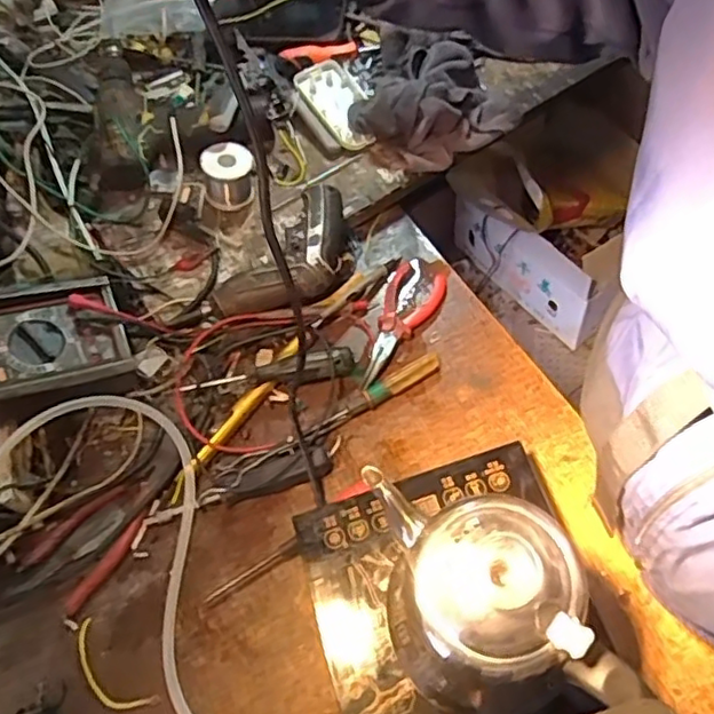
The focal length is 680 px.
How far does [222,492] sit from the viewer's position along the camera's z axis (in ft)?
2.033

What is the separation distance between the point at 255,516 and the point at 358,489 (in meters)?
0.096

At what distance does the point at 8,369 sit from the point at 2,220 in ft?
0.768

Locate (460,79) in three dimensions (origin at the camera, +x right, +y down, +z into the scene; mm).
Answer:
(121, -324, 772)

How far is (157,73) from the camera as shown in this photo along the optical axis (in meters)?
0.874

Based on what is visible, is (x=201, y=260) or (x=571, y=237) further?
(x=571, y=237)

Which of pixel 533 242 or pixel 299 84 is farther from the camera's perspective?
pixel 533 242

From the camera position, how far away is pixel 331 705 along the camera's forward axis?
0.548m

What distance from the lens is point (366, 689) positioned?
1.670 feet

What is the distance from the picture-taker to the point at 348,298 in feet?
2.296

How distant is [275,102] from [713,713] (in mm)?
742

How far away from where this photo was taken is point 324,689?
1.820ft

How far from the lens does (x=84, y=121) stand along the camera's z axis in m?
0.828

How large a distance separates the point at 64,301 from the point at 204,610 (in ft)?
1.012

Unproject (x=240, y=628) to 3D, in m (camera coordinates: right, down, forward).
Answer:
(-0.094, 0.222, 0.581)

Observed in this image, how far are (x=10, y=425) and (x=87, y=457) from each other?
0.236ft

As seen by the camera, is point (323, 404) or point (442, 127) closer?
point (323, 404)

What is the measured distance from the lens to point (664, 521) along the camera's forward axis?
41.7 cm

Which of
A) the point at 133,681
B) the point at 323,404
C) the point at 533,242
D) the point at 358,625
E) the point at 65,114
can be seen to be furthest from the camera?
the point at 533,242

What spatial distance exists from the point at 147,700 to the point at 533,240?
3.515 feet

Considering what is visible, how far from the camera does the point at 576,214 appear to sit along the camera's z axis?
4.480 feet

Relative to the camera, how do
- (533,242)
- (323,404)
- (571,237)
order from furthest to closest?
(571,237)
(533,242)
(323,404)

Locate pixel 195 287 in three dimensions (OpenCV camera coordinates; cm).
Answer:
(-16.6, -7.2, 71.4)
